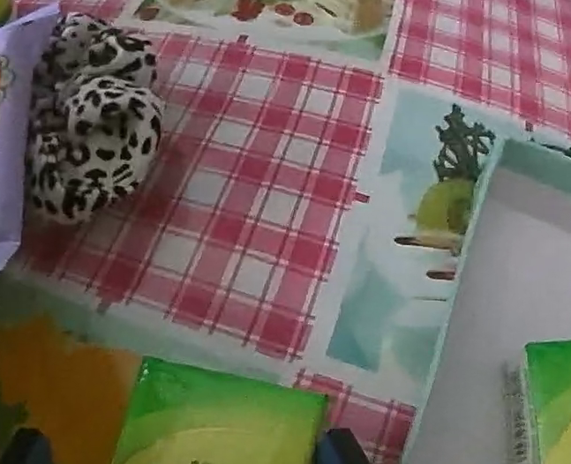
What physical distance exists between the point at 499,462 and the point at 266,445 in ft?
0.244

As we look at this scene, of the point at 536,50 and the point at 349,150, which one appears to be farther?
the point at 536,50

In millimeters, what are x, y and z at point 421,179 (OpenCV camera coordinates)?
(48, -19, 188)

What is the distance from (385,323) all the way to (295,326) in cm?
2.7

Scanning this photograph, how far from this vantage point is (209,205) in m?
0.178

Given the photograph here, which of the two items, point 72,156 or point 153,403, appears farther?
point 72,156

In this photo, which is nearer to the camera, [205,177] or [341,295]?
[341,295]

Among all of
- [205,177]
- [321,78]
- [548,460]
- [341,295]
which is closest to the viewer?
[548,460]

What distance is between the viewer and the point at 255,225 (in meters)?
0.174

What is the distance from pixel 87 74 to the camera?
161mm

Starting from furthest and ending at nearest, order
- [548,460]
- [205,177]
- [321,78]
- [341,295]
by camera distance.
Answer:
1. [321,78]
2. [205,177]
3. [341,295]
4. [548,460]

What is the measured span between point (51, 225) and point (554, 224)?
0.175 meters

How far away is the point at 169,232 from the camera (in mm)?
172

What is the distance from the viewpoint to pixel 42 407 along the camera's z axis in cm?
14.0

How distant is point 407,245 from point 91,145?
102mm

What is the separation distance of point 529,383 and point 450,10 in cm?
18.3

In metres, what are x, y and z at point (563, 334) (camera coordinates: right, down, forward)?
(0.091, 0.030, 0.157)

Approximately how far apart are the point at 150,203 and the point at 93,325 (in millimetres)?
47

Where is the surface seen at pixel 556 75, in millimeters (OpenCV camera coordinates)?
(127, -74, 221)

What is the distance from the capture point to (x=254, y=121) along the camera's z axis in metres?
0.198

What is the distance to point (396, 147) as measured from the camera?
0.638ft

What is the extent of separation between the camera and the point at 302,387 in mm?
148

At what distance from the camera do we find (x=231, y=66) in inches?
8.40
